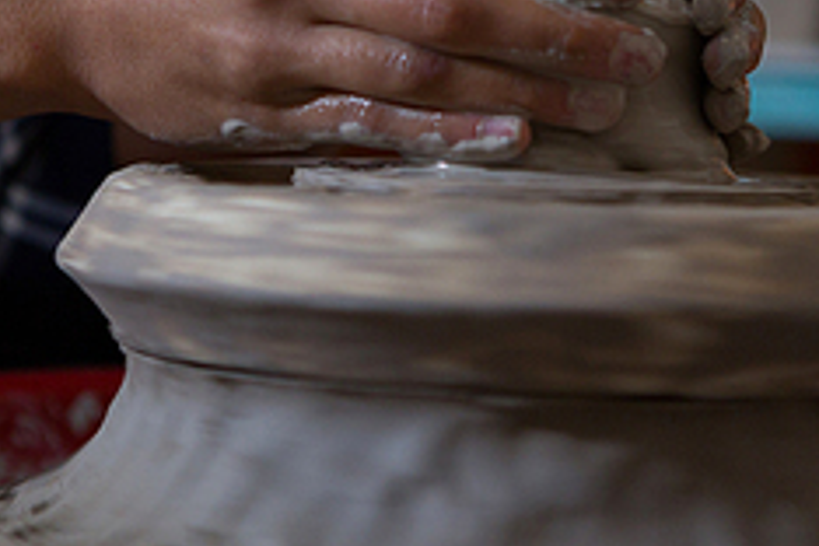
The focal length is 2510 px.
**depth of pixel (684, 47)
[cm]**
67 centimeters

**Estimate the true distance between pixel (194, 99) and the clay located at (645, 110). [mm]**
127 millimeters

